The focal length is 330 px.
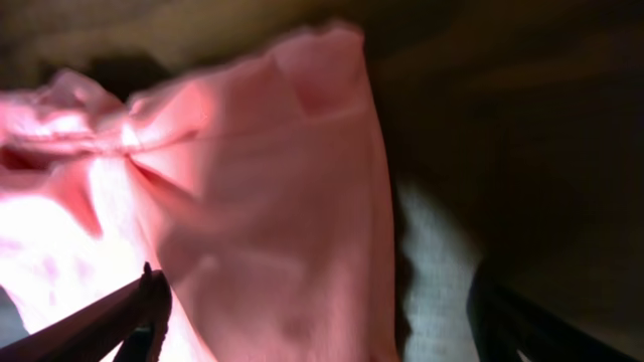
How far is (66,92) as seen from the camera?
0.424ft

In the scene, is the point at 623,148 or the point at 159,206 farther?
the point at 159,206

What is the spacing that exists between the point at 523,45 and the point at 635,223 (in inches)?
1.98

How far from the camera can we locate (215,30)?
0.114 meters

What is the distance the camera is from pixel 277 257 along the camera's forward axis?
9.6cm

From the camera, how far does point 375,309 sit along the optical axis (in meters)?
0.097

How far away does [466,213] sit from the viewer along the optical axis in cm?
9.2

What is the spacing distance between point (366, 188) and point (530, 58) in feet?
0.171

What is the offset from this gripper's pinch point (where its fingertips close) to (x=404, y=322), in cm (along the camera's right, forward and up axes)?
(2.8, 1.3, -1.3)

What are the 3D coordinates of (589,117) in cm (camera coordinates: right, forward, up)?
(6.4, 7.7, 1.5)

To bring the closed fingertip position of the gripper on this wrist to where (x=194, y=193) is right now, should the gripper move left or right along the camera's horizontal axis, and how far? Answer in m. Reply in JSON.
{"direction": "left", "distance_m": 0.039}

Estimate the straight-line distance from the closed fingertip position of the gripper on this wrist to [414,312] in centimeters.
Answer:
3.4

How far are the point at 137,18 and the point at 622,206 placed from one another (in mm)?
169

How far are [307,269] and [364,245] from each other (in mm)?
18

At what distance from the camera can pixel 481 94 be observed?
0.085m

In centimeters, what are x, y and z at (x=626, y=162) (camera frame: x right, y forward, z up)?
(7.2, 7.6, 0.4)

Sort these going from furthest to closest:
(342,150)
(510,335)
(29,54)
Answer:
(29,54), (342,150), (510,335)

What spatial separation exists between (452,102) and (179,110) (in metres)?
0.081

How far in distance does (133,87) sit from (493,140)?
13.6 centimetres

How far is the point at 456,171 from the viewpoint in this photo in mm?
91

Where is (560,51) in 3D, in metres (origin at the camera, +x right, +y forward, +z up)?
(0.057, 0.076, 0.030)

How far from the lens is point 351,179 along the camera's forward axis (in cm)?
9.5

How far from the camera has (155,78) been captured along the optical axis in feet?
0.424

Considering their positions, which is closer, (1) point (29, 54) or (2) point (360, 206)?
(2) point (360, 206)

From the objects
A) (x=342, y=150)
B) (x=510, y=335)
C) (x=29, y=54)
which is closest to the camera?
(x=510, y=335)

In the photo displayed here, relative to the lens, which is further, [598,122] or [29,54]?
[29,54]

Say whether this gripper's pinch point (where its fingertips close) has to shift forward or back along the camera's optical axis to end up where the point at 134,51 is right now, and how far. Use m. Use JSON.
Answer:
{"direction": "forward", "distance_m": 0.037}
